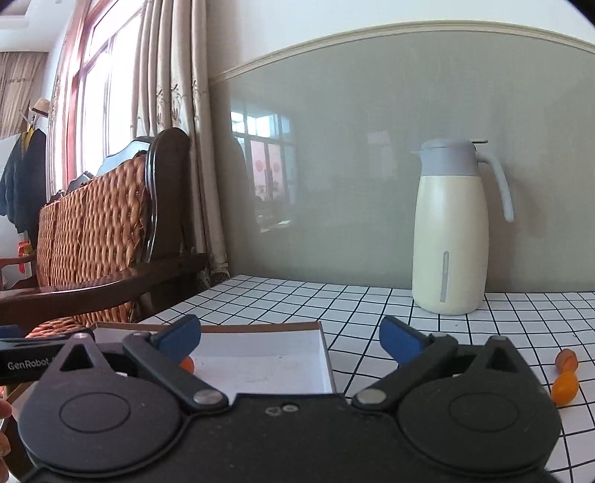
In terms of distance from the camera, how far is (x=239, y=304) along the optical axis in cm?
50.9

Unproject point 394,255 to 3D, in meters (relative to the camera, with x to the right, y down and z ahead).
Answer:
(0.207, 0.005, 0.536)

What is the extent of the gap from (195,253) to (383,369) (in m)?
0.545

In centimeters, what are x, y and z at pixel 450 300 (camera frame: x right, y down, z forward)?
(23.9, 7.1, 36.8)

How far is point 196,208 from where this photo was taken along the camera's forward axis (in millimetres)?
692

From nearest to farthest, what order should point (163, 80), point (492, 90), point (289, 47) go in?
point (492, 90) → point (289, 47) → point (163, 80)

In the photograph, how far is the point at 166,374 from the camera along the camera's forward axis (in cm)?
6.3

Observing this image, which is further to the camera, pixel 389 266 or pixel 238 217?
pixel 238 217

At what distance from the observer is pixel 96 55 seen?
3.804ft

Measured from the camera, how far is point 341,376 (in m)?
0.283

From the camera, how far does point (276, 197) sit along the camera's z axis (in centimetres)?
63.9

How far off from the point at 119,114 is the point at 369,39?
1210 mm

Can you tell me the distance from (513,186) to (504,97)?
0.590ft

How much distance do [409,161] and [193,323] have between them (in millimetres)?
503

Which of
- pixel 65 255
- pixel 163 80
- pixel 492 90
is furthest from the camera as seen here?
pixel 65 255

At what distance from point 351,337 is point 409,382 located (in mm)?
317

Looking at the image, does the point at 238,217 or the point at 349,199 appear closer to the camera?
the point at 349,199

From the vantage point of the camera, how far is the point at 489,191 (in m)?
0.417

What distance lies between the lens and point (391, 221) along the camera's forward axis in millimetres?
527

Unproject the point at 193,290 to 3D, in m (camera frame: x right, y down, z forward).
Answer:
(-0.257, 0.098, 0.689)

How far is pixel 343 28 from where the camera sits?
47.9 centimetres

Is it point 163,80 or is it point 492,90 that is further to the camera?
point 163,80

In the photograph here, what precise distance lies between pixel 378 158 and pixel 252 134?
0.313 metres
